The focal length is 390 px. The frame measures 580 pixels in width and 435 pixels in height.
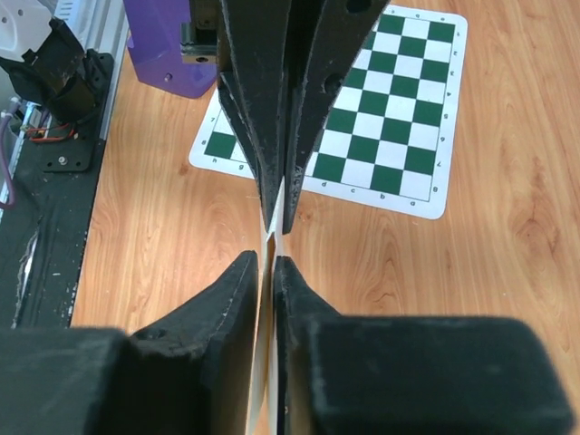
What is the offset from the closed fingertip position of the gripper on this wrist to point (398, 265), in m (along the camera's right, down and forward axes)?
(0.136, 0.039, 0.311)

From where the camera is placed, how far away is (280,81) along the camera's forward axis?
0.141 metres

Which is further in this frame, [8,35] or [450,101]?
[450,101]

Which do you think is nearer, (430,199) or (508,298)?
(508,298)

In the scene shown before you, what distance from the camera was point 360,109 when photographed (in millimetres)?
536

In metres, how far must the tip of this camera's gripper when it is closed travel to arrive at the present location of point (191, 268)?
0.338

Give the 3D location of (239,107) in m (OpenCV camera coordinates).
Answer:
(-0.023, -0.050, 0.177)

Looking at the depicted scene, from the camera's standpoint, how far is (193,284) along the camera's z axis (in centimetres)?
46.0

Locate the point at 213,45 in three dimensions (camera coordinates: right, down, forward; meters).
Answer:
(-0.036, -0.081, 0.182)

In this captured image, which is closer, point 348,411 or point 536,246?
point 348,411

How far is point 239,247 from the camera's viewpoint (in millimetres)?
473

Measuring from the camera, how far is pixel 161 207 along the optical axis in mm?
496

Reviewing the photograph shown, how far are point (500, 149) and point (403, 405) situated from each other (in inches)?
21.91

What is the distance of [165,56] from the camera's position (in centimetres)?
49.6

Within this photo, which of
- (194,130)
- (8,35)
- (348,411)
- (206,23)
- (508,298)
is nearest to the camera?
(348,411)

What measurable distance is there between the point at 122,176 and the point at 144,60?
0.159m

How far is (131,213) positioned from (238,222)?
0.140 meters

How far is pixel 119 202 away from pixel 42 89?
0.158 m

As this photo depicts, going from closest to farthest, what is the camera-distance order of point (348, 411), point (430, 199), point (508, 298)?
point (348, 411), point (508, 298), point (430, 199)

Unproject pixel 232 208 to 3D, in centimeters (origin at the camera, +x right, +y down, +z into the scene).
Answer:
(-7.3, -1.1, 49.2)

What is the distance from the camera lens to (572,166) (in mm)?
497

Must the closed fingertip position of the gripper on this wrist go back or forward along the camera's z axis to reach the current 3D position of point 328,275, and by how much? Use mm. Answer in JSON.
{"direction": "forward", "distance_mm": 309}

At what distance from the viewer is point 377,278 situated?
1.492 ft

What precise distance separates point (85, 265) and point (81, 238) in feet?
0.122

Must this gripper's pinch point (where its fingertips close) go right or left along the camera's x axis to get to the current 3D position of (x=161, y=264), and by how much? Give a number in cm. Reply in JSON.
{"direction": "left", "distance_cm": 14.7}

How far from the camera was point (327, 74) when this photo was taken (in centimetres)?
14.2

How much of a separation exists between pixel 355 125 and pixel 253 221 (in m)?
0.192
